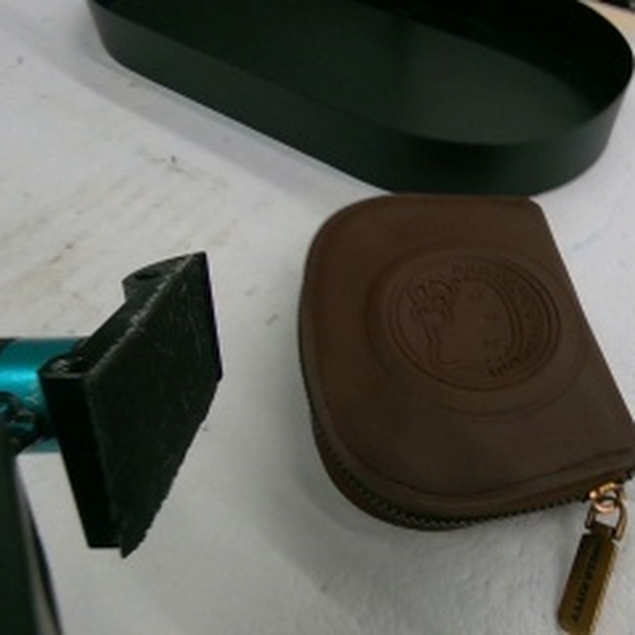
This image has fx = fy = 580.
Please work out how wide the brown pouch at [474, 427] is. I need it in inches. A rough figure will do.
3 inches
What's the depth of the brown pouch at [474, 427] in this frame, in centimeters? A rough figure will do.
14 centimeters
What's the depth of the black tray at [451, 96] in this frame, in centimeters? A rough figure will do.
28 centimeters
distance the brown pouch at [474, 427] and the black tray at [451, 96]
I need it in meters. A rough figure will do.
0.20 meters
